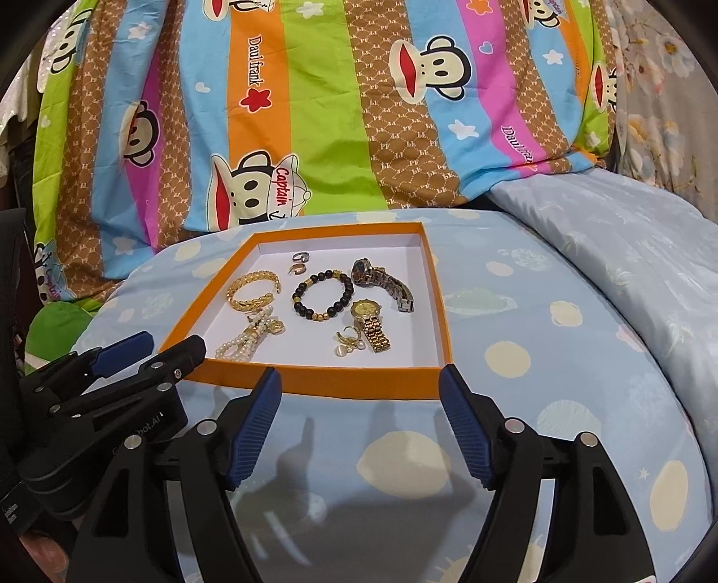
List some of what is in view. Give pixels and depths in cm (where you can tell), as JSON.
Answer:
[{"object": "gold bangle", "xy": [251, 292]}, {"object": "silver watch", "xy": [382, 280], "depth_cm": 25.9}, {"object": "pale blue quilt", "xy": [628, 251]}, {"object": "pearl strand", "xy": [247, 337]}, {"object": "orange tray", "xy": [438, 306], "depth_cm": 19.5}, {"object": "black bead bracelet", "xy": [323, 294]}]

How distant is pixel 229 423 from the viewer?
0.244ft

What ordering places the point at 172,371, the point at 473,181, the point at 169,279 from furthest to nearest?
the point at 473,181 > the point at 169,279 > the point at 172,371

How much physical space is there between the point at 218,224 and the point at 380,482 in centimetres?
52.7

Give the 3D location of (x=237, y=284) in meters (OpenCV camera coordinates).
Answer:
(-0.133, -0.019, 0.280)

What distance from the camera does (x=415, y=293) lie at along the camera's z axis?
9.75 inches

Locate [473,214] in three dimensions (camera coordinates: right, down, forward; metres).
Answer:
(0.177, -0.138, 0.398)

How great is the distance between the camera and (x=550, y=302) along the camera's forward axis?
0.708ft

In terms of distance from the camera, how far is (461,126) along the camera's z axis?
0.468 metres

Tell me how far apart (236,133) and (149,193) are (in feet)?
0.927

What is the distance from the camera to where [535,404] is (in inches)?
5.61

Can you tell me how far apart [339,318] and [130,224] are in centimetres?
61.0

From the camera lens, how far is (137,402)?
0.075 metres

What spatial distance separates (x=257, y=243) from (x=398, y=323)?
0.720ft

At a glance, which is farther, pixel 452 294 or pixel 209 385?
pixel 452 294

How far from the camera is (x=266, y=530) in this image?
101mm

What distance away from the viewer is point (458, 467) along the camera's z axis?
12.2 cm
